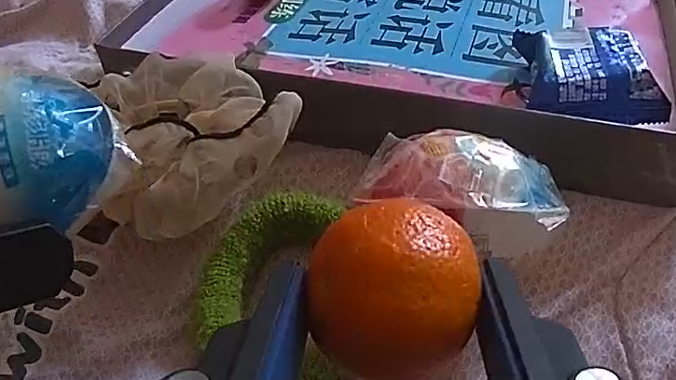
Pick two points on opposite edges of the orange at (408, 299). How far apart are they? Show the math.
Real size ≈ 3.4 cm
Opposite edges: (306, 305), (481, 295)
Apparent size = √((481 − 306)² + (305 − 295)²) = 175 px
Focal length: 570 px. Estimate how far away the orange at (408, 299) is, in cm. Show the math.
Distance = focal length × real size / apparent size = 570 × 3.4 / 175 = 11.1 cm
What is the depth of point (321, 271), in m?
0.108
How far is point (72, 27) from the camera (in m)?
0.359
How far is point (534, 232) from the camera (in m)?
0.181
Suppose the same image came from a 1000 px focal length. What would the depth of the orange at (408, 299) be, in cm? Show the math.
Distance = focal length × real size / apparent size = 1000 × 3.4 / 175 = 19.4 cm
